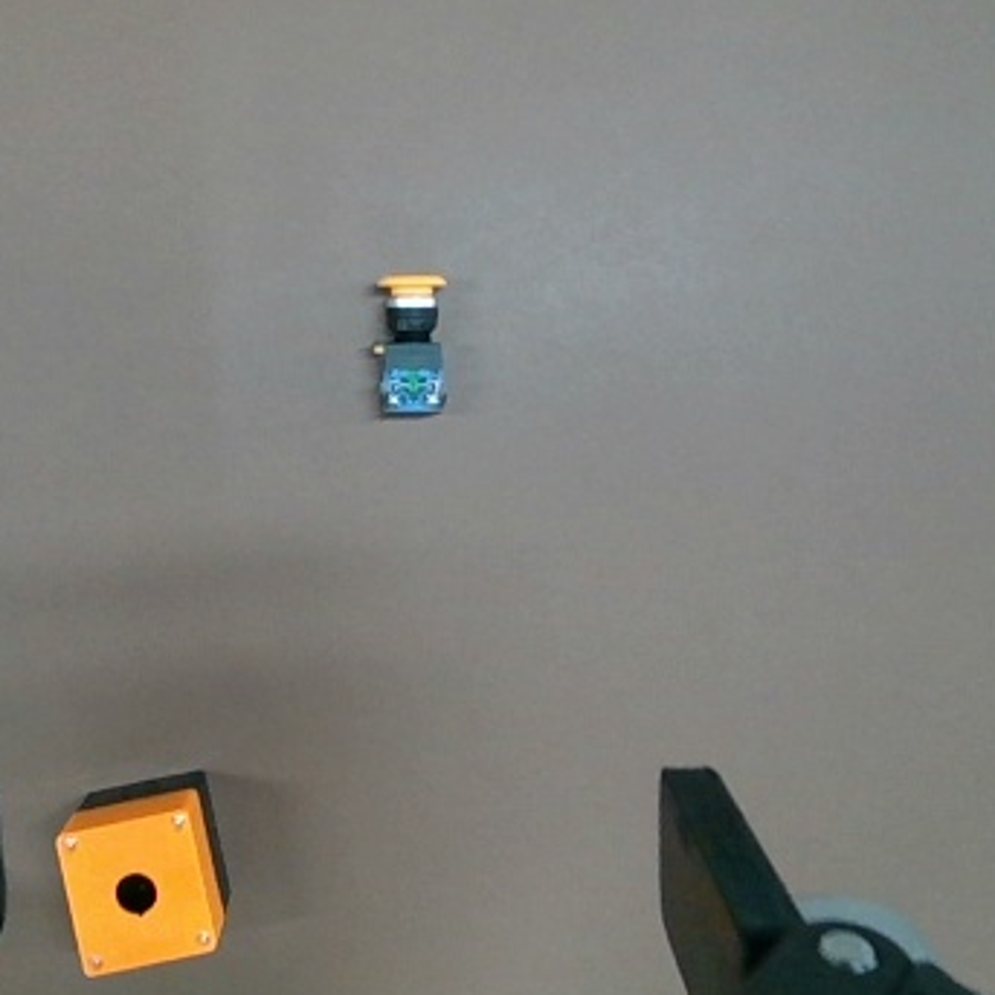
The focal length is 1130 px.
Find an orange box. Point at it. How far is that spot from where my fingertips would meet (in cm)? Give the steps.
Where the fingertips would meet: at (330, 793), depth ≈ 16.4 cm
Orange box: at (137, 851), depth ≈ 59.1 cm
Forward = object depth - fingertip depth = 59.1 - 16.4 = 42.7 cm
Right of the fingertips ≈ -13.0 cm
Down from the fingertips ≈ 18.7 cm
Distance = √(forward² + right² + down²) = √(42.7² + (-13.0)² + 18.7²) = 48.4 cm
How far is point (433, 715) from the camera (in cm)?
65.2
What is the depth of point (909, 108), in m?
0.648
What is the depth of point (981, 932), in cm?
65.9
